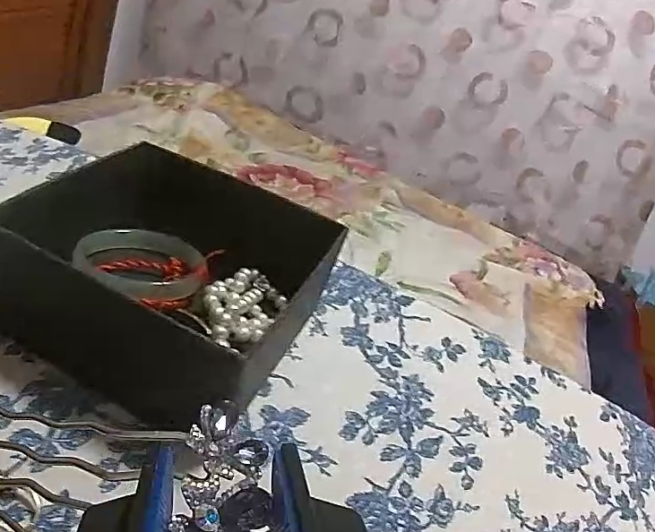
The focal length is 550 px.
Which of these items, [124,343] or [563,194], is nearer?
[124,343]

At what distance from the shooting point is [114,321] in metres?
0.187

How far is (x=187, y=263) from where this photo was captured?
0.299 metres

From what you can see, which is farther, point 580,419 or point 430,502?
point 580,419

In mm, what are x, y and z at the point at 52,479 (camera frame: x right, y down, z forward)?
(-97, 77, 170)

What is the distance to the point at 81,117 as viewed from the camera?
3.528 feet

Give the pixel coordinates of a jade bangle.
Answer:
(135, 241)

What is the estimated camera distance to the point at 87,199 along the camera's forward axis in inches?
10.43

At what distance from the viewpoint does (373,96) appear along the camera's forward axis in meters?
2.067

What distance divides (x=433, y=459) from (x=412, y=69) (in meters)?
1.949

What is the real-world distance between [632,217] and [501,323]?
129.3 centimetres

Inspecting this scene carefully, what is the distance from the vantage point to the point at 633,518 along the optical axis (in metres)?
0.258

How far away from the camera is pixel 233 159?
1.243 metres

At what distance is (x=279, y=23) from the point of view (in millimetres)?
2030

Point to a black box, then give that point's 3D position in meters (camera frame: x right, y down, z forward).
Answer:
(90, 302), at (-0.085, 0.012, 0.187)

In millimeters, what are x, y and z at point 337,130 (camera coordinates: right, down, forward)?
(50, -538, 2157)

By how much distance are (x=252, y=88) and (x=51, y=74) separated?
105.7 cm

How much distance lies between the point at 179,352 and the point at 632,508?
0.269 m

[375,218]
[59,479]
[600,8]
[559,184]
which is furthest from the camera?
[559,184]

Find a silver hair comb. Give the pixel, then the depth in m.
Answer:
[226, 517], 0.115 m
